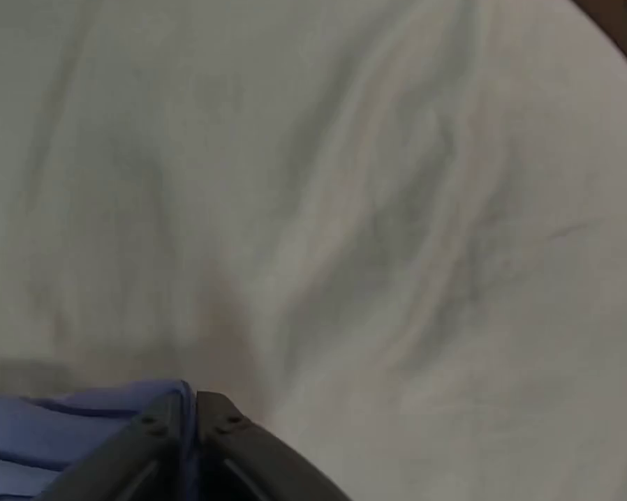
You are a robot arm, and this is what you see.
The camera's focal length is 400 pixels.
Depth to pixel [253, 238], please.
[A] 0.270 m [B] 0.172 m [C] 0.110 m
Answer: [B] 0.172 m
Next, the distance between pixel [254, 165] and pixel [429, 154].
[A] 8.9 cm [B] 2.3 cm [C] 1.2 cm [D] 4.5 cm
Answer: [A] 8.9 cm
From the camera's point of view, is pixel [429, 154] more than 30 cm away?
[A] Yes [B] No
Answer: [B] No
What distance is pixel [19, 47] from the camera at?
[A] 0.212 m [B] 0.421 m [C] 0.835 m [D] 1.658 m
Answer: [A] 0.212 m
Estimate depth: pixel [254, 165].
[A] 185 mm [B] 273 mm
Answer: [A] 185 mm
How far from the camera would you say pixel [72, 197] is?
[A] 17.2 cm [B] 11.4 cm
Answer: [A] 17.2 cm
